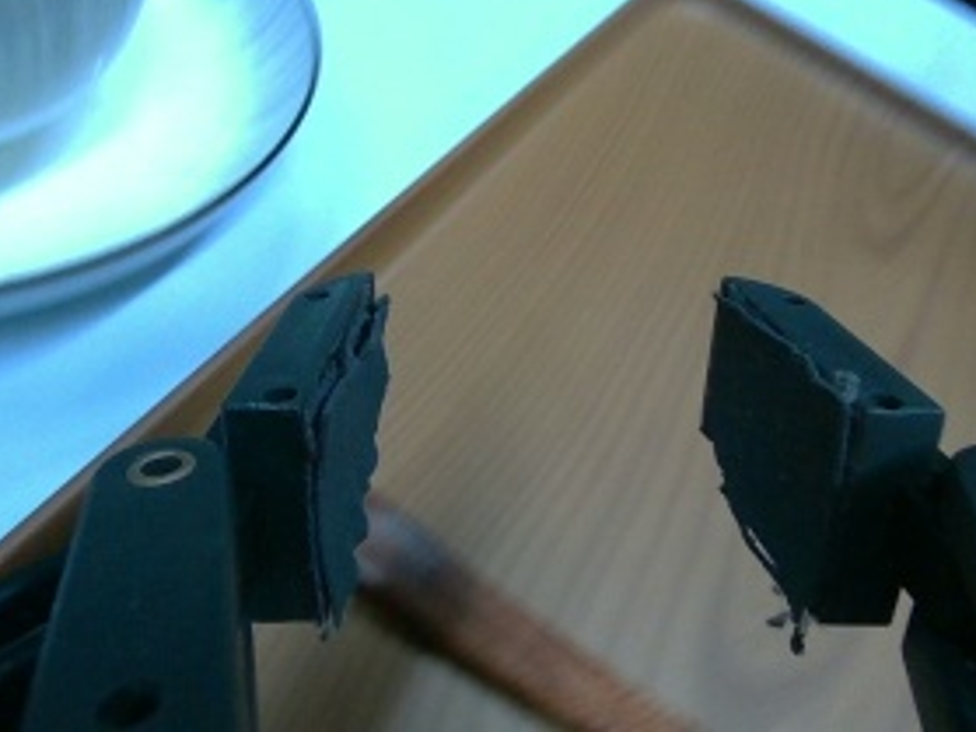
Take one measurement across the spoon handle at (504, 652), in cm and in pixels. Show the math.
Actual size ≈ 1.5 cm
Endpoints: (484, 681), (534, 614)
Apparent size = √((534 − 484)² + (681 − 614)²) = 84 px
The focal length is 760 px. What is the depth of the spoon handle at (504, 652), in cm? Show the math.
Depth = focal length × actual size / apparent size = 760 × 1.5 / 84 = 13.6 cm
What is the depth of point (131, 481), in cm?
6.8
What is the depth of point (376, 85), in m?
0.235
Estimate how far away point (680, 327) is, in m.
0.205
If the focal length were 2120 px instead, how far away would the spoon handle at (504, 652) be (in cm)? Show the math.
Depth = focal length × actual size / apparent size = 2120 × 1.5 / 84 = 37.9 cm
